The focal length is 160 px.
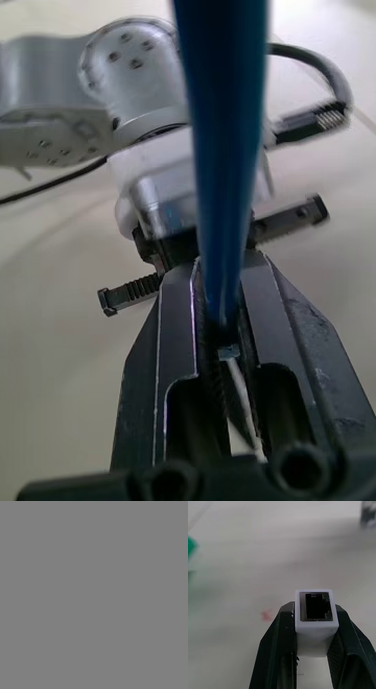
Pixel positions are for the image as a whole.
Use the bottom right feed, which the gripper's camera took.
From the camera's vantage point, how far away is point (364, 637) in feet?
0.207

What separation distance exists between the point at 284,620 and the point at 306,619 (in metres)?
0.010

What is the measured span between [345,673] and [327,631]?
1.8 centimetres

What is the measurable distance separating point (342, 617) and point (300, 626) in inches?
0.83

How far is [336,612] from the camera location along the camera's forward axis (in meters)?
0.067

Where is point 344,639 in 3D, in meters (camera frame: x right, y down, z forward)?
(0.025, 0.018, 0.060)

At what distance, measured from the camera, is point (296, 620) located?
0.067m

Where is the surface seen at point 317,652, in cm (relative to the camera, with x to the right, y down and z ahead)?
(1.9, 3.0, 7.9)

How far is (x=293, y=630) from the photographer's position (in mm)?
66

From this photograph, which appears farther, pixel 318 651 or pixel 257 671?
pixel 318 651

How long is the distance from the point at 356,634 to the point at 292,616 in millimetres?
29

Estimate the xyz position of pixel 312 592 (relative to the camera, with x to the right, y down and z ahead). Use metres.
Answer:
(0.015, -0.001, 0.076)

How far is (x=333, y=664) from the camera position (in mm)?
69

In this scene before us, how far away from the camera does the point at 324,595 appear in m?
0.073

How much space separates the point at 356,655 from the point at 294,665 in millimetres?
24

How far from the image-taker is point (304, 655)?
0.082 meters

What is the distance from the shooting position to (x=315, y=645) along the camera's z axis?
0.245 feet

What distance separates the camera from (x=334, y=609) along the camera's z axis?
0.068 meters

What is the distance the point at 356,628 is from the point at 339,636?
0.011m
